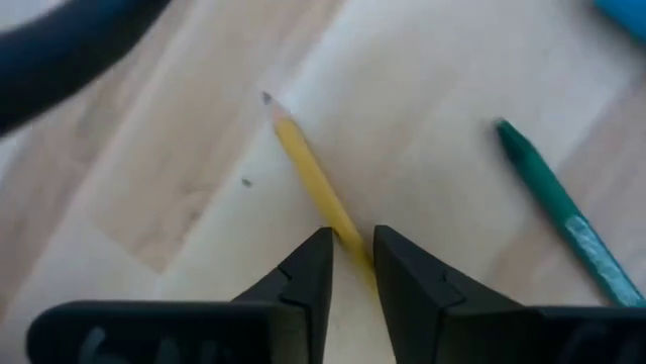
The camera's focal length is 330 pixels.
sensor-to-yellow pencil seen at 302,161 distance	11 cm.
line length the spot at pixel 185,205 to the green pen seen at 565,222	13 cm.
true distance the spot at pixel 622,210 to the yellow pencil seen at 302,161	10 cm.
